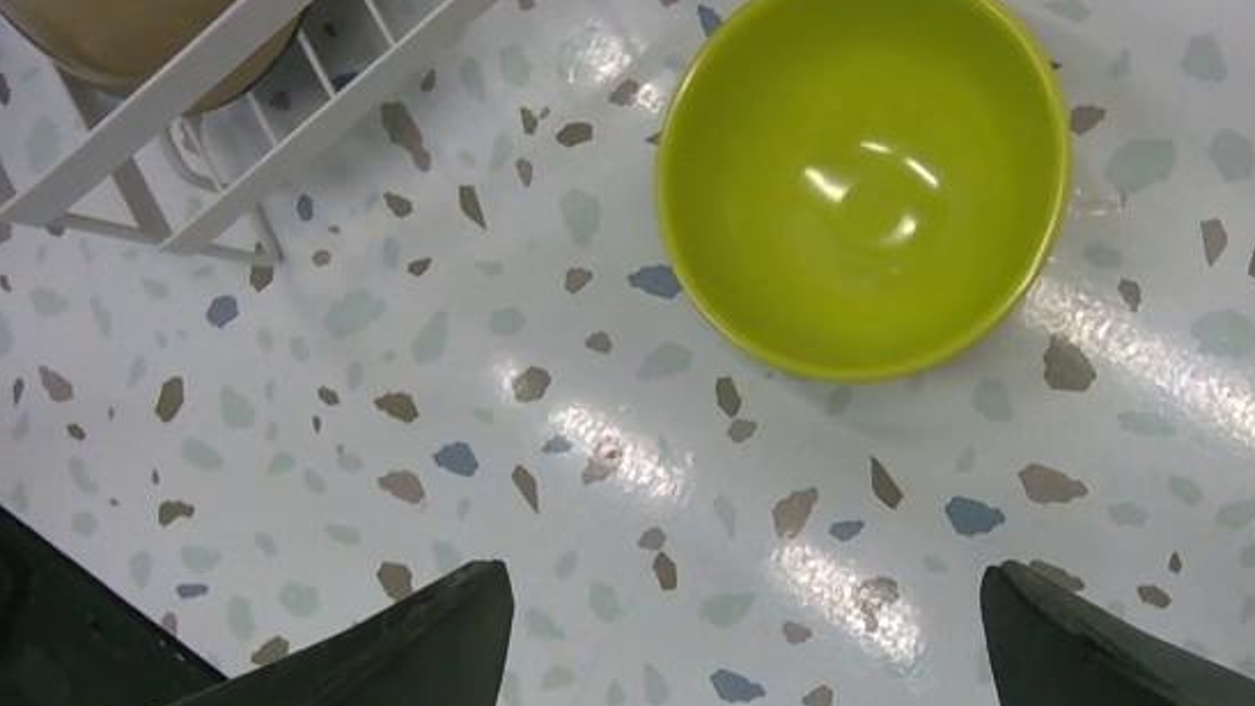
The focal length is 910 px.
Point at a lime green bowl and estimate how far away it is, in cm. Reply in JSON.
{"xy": [861, 166], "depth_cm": 27.5}
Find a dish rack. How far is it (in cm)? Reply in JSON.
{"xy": [143, 136], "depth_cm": 24.6}
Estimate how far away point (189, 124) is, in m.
0.356
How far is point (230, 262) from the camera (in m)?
0.360
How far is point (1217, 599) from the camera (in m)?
0.280
